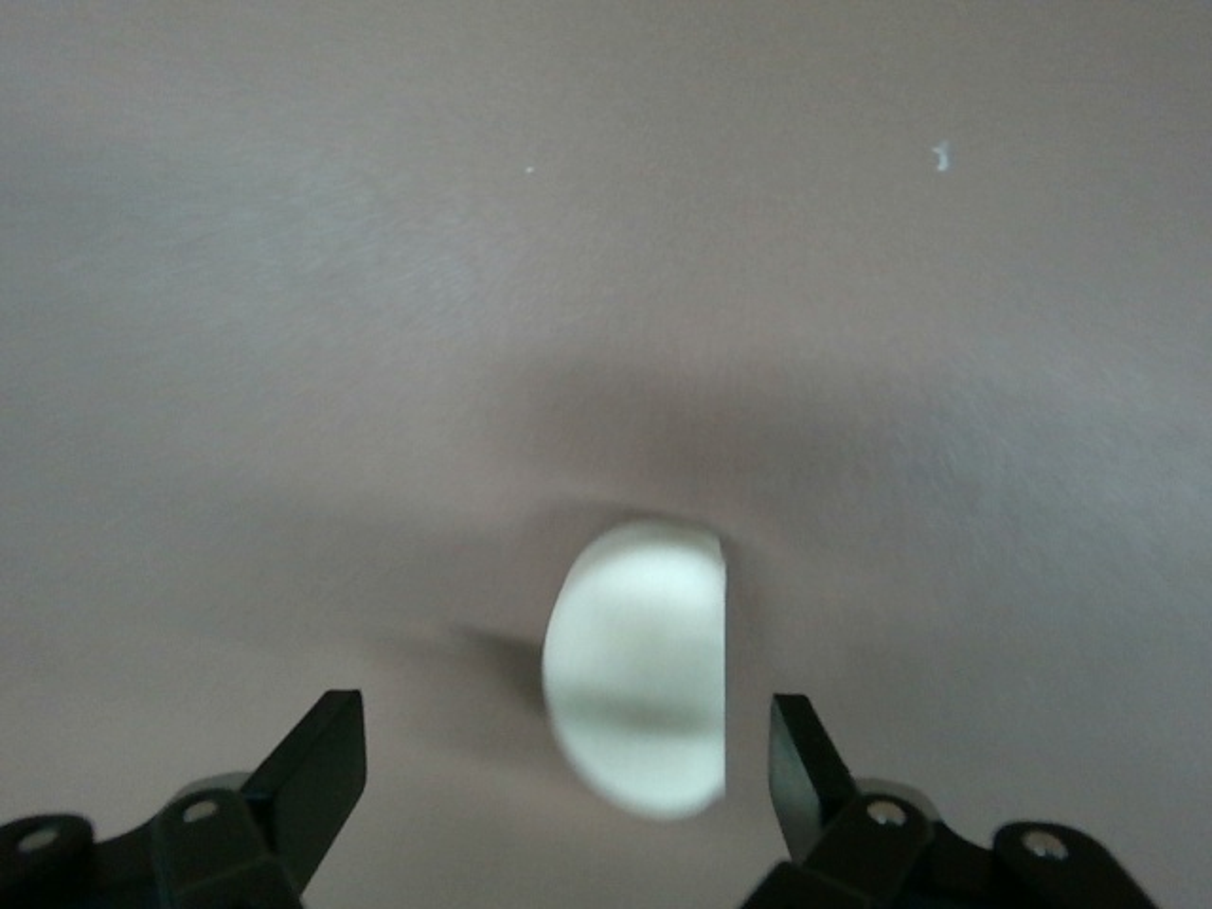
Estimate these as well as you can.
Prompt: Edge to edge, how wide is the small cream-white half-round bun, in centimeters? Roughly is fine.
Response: Maybe 4cm.

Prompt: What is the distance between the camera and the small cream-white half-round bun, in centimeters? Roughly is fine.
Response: Its depth is about 17cm.

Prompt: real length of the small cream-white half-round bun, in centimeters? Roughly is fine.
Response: Approximately 7cm.

